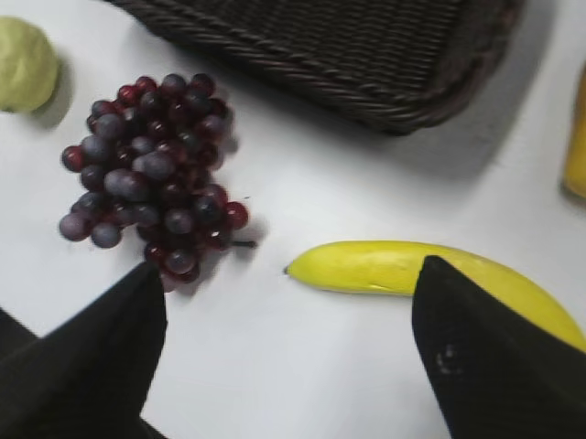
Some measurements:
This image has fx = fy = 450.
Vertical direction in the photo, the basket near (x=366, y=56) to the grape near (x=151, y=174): down.
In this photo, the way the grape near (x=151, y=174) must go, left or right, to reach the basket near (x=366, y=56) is right.
